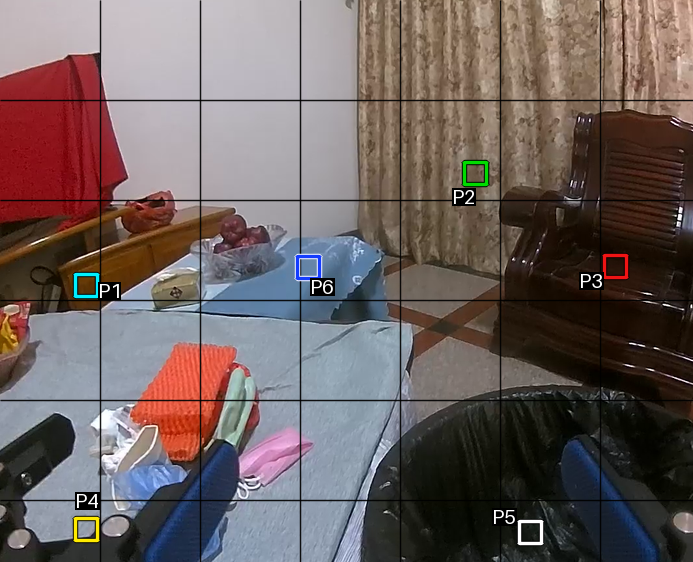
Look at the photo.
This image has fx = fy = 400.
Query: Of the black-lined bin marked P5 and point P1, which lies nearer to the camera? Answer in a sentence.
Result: It looks like the black-lined bin marked P5 is nearer.
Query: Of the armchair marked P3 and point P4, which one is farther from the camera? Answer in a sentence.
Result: I'd go with the armchair marked P3.
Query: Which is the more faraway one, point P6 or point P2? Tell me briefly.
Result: Farther: point P2
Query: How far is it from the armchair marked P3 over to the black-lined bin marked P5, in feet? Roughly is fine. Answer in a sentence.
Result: I'd say 4 feet.
